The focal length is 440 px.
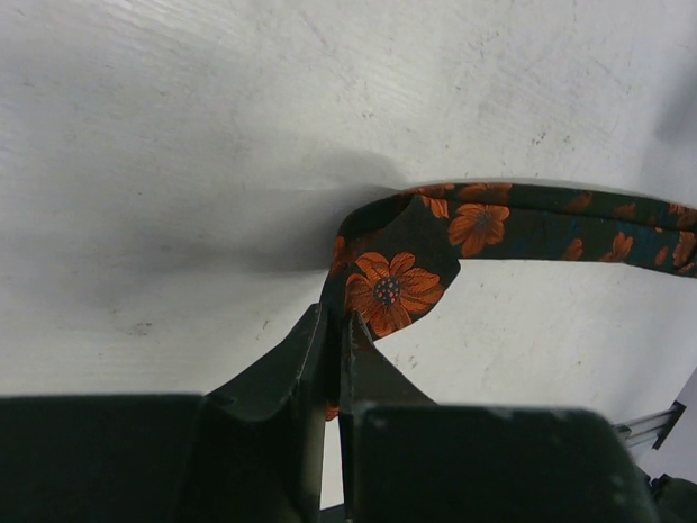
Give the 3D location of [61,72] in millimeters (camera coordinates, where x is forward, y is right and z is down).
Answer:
(124, -81, -53)

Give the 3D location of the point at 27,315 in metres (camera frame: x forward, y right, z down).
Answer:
(0.146, -0.107, 0.018)

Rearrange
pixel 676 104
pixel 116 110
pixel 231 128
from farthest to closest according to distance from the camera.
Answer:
pixel 676 104 > pixel 231 128 > pixel 116 110

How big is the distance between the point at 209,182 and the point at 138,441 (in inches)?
5.49

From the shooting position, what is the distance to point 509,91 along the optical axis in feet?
0.72

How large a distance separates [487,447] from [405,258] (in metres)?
0.14

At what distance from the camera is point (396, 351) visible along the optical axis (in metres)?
0.26

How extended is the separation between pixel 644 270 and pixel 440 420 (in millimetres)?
462

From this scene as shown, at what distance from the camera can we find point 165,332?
17.6 cm

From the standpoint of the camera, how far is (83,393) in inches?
6.60

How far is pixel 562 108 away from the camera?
247 millimetres

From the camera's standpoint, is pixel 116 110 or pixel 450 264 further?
pixel 450 264

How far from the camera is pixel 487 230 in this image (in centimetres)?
24.3

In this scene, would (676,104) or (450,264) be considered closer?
(450,264)

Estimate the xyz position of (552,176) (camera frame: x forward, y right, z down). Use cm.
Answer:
(26.8, 12.4, -5.2)

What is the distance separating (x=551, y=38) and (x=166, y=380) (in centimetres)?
24.3

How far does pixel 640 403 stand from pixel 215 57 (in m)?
0.69

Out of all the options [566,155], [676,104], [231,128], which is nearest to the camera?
[231,128]

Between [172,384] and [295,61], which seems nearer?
[295,61]

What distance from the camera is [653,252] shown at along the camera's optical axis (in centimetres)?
35.8

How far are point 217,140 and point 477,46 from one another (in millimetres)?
124

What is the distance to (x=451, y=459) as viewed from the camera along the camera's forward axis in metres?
0.03

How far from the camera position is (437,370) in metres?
0.29
